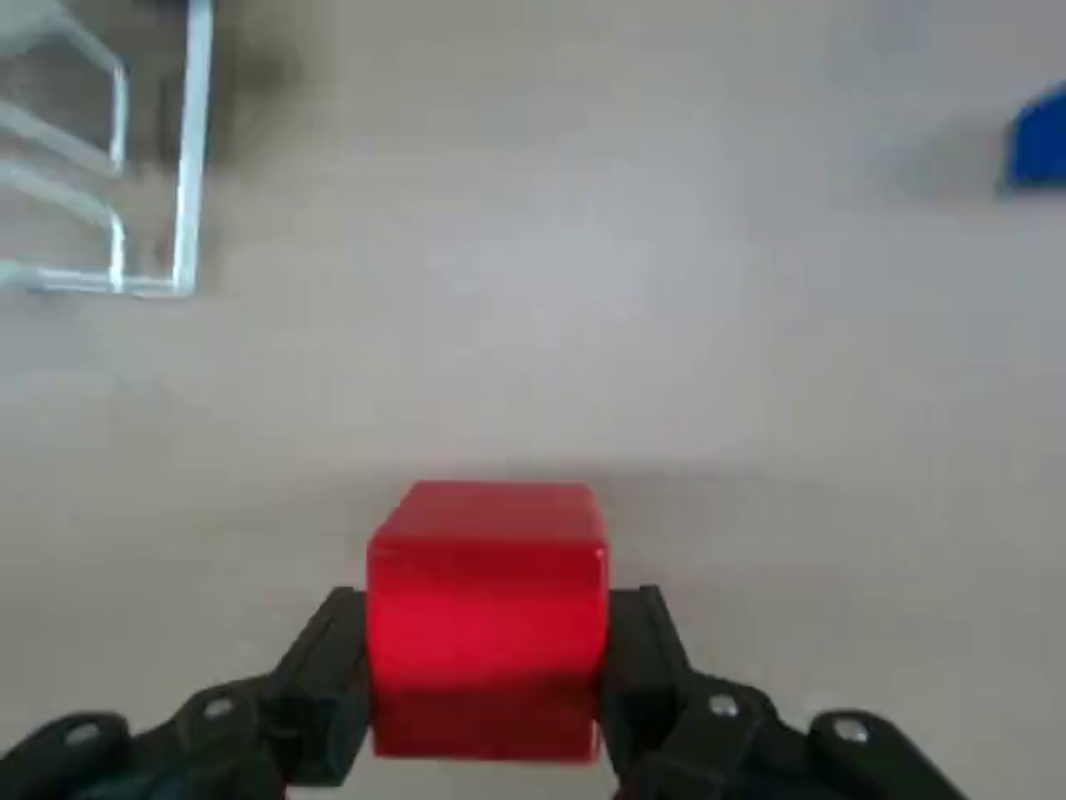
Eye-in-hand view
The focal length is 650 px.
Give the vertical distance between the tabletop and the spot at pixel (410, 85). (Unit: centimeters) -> 0.0
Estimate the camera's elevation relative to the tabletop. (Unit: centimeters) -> 28.7
